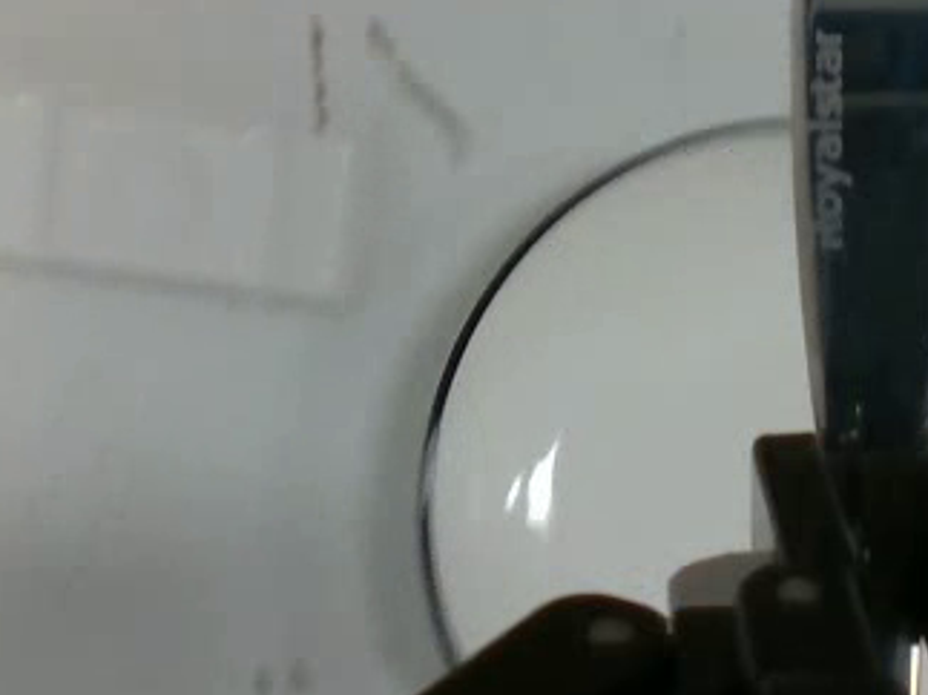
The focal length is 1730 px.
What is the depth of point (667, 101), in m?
0.454
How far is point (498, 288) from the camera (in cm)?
44.6
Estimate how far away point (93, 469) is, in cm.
45.0
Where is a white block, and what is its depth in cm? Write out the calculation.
Position in the image: (239, 208)
Opposite edges: (142, 278), (163, 116)
Apparent size = √((163 - 142)² + (278 - 116)²) = 163 px
Actual size ≈ 4.1 cm
Distance = focal length × actual size / apparent size = 1730 × 4.1 / 163 = 43.5 cm
